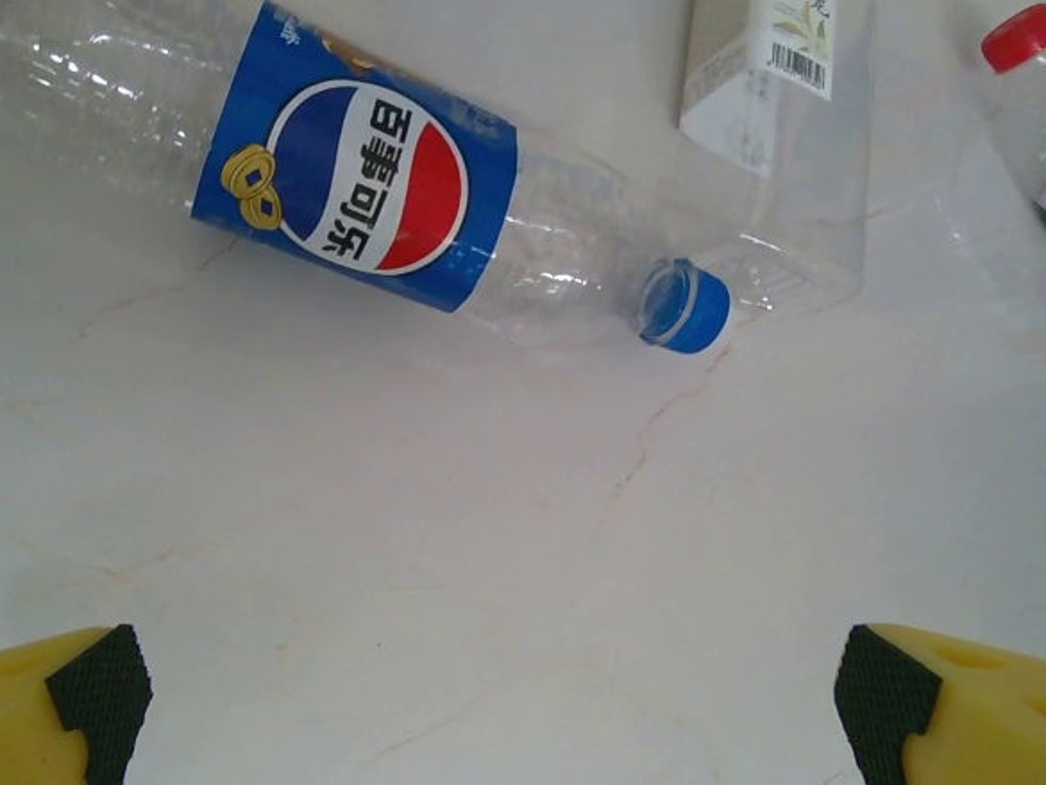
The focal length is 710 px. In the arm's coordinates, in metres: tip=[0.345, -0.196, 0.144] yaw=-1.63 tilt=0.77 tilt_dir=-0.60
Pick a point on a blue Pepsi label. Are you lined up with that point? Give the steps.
Blue Pepsi label: at (367, 186)
Where the gripper would land if lowered vertically: (291, 594)
Gap right in the picture ≈ 0.004 m
Gap up in the picture ≈ 0.104 m
Picture right, in the arm's axes = (cos(yaw), sin(yaw)) = (cos(-1.63), sin(-1.63)) = (-0.059, -0.998)
Picture up, in the arm's axes = (-sin(yaw), cos(yaw)) = (0.998, -0.059)
Move = gap right × picture right + gap up × picture up = 0.004 × (-0.059, -0.998) + 0.104 × (0.998, -0.059) = (0.104, -0.010) m
New position = tip + move = (0.345, -0.196) + (0.104, -0.010) = (0.449, -0.206) m
Length of the move = √(0.104² + (-0.010)²) = 0.104 m
Lined up (within 0.02 m)? 0.104 ≥ 0.02, so no
